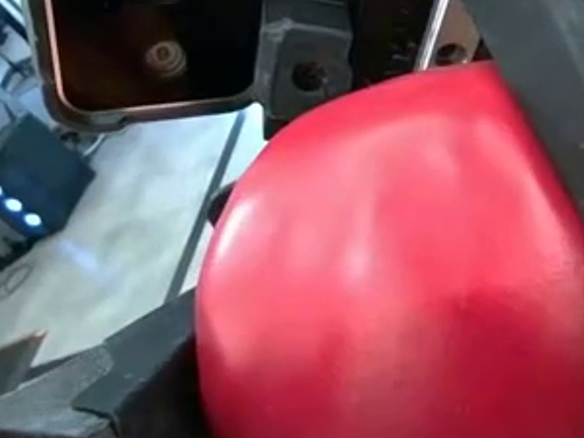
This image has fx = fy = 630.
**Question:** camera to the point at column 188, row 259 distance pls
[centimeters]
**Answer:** about 263.5 cm

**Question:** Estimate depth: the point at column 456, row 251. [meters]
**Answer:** about 0.062 m

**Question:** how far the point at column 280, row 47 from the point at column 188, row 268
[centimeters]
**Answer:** about 249.1 cm

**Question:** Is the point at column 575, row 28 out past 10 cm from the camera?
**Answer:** no

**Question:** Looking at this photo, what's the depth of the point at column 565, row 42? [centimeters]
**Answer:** about 5.8 cm

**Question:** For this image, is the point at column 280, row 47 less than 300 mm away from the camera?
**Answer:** yes

